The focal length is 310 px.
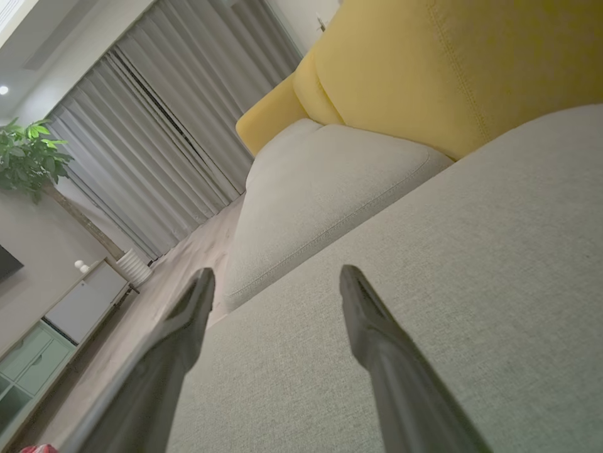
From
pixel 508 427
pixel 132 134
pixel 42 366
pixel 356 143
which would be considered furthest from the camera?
pixel 132 134

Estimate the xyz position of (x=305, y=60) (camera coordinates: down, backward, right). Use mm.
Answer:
(-854, -1675, 17)

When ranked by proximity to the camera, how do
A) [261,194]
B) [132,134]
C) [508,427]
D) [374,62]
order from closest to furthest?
[508,427] < [374,62] < [261,194] < [132,134]

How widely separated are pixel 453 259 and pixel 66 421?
7.076 ft

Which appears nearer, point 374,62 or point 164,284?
point 374,62

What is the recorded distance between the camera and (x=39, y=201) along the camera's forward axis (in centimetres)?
292.6

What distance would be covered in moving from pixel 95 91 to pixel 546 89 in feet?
13.13

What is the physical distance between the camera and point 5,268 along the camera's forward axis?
2154mm

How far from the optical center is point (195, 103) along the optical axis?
3414mm

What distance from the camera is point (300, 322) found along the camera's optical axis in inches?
13.03

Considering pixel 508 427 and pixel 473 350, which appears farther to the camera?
pixel 473 350

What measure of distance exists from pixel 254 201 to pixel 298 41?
2.49m

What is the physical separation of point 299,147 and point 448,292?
4.160 ft

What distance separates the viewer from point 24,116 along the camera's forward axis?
10.488ft

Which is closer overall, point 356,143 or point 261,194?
point 356,143

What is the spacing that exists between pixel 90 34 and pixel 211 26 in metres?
1.23

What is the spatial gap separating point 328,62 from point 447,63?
730 millimetres

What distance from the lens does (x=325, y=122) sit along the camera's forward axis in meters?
1.85

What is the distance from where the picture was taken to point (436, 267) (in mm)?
287

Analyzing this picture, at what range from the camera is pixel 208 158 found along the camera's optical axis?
360.0 centimetres

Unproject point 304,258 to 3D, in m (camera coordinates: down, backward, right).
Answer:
(0.065, -0.627, 0.005)

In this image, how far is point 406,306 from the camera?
0.877ft

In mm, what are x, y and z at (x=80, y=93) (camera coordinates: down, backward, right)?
(-1461, -3254, -2409)
